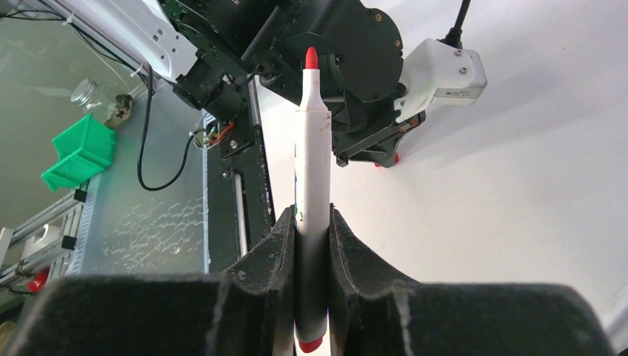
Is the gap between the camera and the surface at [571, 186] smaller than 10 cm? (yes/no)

No

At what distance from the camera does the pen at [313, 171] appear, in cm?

11.0 cm

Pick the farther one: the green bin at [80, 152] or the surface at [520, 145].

The green bin at [80, 152]

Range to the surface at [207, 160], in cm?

59.1 cm

